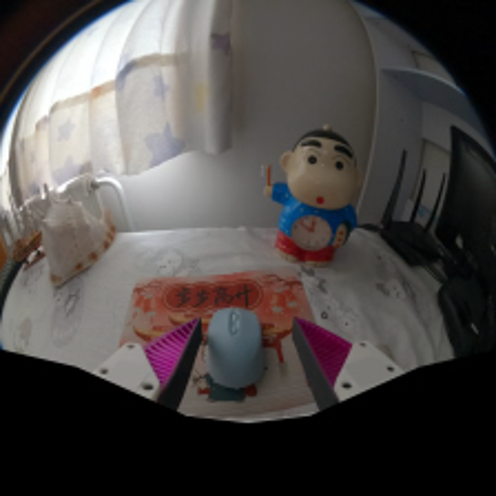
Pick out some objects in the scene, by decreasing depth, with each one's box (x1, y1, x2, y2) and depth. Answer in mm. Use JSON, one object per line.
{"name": "cartoon boy figurine", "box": [264, 126, 363, 266], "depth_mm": 265}
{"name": "light blue computer mouse", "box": [206, 308, 266, 388], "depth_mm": 170}

